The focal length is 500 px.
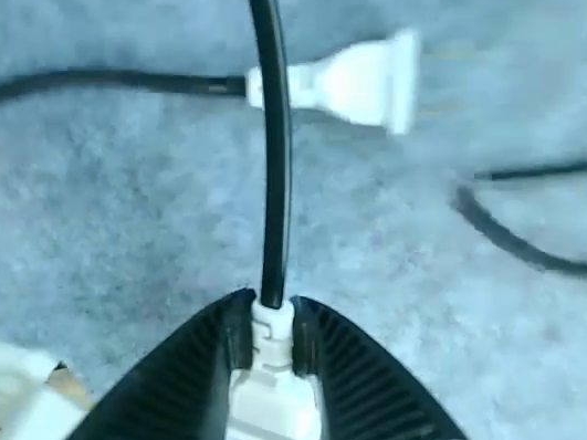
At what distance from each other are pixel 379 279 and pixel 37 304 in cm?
10.8

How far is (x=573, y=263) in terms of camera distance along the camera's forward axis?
14.8cm

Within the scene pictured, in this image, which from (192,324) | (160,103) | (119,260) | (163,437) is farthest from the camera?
(119,260)

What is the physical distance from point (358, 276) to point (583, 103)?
7.7 cm

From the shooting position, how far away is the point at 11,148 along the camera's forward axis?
0.453ft

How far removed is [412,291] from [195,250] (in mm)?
68

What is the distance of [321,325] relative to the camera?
11.5 centimetres

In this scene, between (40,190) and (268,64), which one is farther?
(40,190)

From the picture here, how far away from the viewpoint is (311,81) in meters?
0.12

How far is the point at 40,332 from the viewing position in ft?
0.55

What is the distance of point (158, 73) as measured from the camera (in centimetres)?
12.7

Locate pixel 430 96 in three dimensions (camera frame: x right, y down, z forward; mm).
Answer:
(35, -32, 127)

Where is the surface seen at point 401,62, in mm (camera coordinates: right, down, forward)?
(25, -36, 112)

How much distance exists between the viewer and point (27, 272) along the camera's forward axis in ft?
0.51

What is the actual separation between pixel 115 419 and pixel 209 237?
0.07 metres

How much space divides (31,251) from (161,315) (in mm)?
43

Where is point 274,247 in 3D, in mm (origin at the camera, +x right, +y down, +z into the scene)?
(-4, 6, 112)

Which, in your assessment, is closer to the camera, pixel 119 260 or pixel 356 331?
pixel 356 331

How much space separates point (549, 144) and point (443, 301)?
5.6 centimetres

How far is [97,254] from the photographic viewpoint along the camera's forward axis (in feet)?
0.50

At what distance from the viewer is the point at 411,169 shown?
0.14 meters

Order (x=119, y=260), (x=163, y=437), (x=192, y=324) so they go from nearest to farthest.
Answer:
(x=163, y=437) < (x=192, y=324) < (x=119, y=260)

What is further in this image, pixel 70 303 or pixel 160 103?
pixel 70 303
